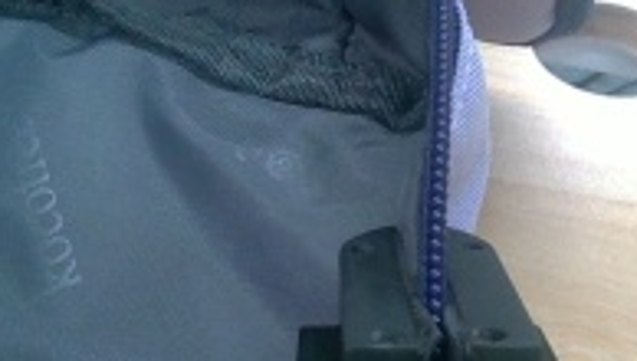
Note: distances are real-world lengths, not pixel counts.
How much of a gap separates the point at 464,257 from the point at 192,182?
4.8 centimetres

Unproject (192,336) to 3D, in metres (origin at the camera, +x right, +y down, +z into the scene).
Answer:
(-0.017, 0.022, 0.098)

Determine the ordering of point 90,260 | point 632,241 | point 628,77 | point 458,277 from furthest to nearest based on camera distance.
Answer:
point 628,77, point 632,241, point 90,260, point 458,277

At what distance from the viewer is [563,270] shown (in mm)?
184

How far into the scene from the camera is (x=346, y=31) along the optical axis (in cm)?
13.3

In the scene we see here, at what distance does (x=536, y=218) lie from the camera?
196mm

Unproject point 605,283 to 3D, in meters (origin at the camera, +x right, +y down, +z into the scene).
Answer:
(0.075, 0.027, 0.181)

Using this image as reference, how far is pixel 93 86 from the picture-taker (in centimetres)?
13.6

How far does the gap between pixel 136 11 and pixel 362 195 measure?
66 millimetres

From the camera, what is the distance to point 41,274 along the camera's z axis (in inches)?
4.20

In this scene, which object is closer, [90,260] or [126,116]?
[90,260]

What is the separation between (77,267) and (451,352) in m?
0.06

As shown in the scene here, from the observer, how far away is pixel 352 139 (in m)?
0.12

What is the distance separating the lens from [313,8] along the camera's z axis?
0.14m

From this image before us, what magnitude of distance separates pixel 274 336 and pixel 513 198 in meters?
0.12

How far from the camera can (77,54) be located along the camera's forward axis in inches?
5.65

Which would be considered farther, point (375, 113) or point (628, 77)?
point (628, 77)
